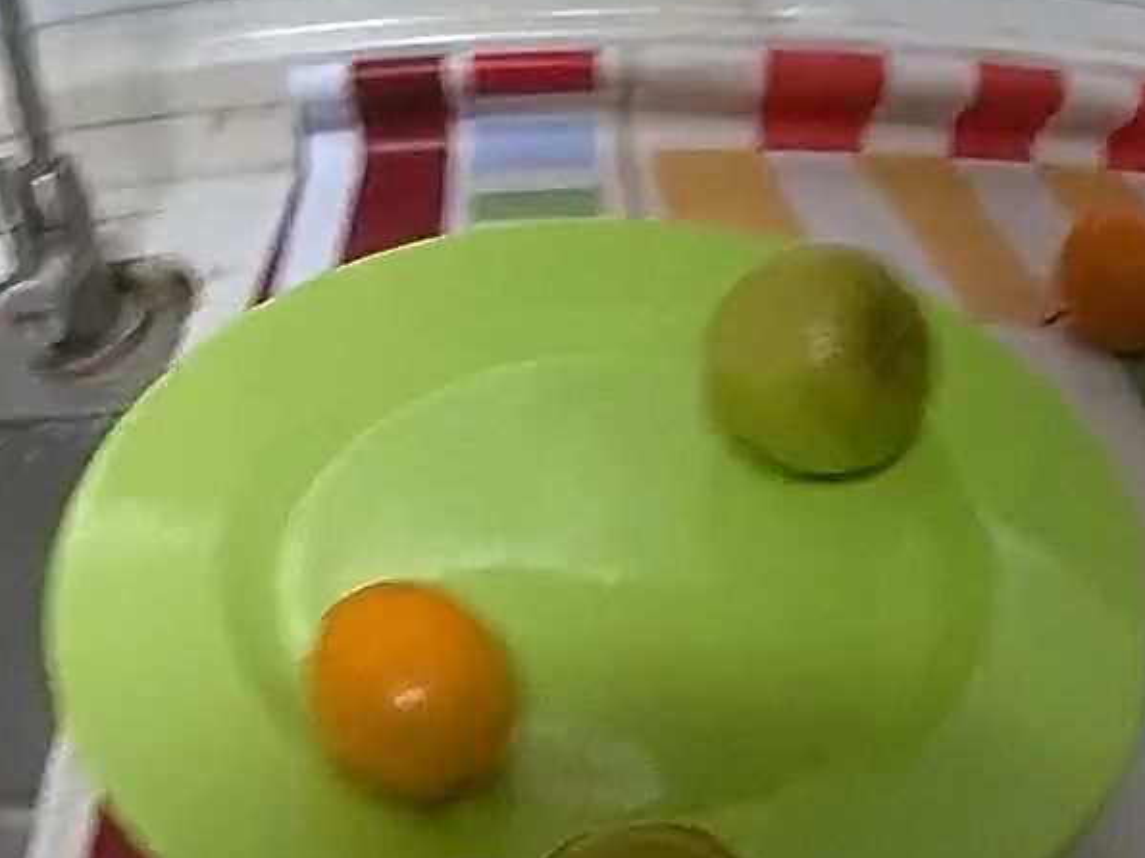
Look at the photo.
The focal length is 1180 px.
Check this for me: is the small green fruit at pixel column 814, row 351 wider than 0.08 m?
No
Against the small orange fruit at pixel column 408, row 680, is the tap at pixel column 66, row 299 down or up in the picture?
Up
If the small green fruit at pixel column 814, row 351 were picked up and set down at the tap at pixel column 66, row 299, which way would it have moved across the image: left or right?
Left
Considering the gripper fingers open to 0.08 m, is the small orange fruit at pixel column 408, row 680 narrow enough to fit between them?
Yes
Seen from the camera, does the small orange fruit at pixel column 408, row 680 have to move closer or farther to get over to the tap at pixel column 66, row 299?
Farther
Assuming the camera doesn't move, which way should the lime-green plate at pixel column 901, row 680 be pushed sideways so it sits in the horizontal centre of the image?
Left
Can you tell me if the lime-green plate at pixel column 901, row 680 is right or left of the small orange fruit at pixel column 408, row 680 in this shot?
Right
